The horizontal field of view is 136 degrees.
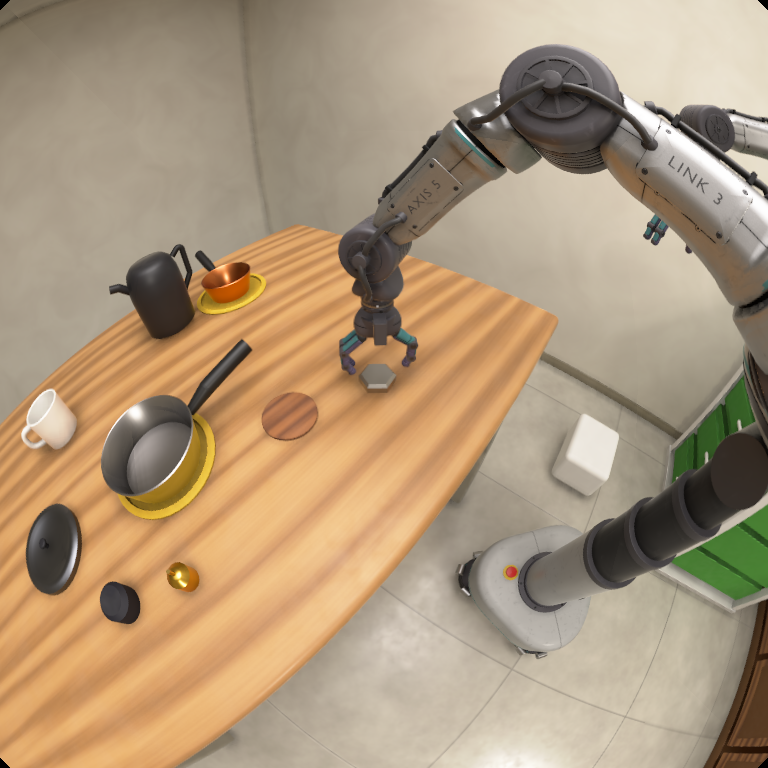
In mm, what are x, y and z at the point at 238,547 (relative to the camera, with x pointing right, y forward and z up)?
(-154, 288, -173)

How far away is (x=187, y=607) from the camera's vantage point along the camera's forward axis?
235 millimetres

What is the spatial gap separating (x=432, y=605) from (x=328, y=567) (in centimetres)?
87.7

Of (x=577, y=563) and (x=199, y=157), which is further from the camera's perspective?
(x=199, y=157)

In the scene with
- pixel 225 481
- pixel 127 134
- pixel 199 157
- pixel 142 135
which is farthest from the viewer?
pixel 199 157

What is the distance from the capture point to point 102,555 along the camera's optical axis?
0.25 metres

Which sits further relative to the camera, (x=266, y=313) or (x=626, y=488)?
(x=626, y=488)

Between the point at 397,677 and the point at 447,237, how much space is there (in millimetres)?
1996

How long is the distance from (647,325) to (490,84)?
51.86 inches

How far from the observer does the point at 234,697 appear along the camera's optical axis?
17.7cm

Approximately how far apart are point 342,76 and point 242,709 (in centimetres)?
236.2

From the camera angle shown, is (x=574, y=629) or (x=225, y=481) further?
(x=574, y=629)

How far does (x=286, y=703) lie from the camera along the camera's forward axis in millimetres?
648

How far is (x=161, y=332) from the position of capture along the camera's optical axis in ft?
1.67

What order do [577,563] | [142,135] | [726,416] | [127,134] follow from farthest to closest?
[142,135]
[127,134]
[726,416]
[577,563]

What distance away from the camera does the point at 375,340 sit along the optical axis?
354 mm

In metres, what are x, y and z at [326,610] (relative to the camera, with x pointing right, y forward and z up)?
(-0.054, 0.250, -0.214)

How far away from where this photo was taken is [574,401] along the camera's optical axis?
4.915 ft

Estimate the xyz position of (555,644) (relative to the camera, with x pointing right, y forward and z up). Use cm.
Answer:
(47.1, 59.3, -71.6)

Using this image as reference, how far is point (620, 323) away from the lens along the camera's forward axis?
4.113ft

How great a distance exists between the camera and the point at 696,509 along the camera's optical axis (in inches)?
10.42

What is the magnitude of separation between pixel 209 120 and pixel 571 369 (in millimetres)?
3039

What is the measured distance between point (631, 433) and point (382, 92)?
225.1 centimetres
